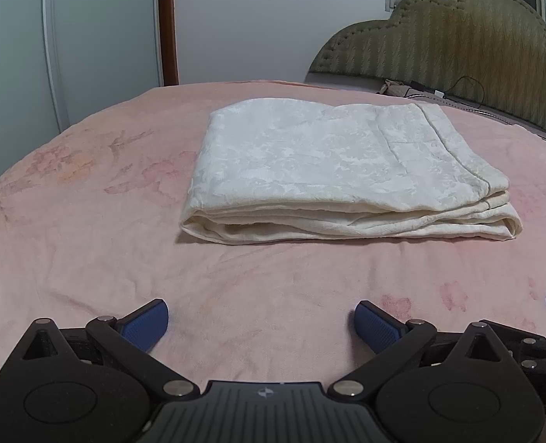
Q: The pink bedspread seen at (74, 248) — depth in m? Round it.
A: 0.17
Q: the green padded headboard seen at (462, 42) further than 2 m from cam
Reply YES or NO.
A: NO
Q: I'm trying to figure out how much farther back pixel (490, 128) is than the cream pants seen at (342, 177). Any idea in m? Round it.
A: 0.33
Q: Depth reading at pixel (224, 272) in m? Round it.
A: 0.16
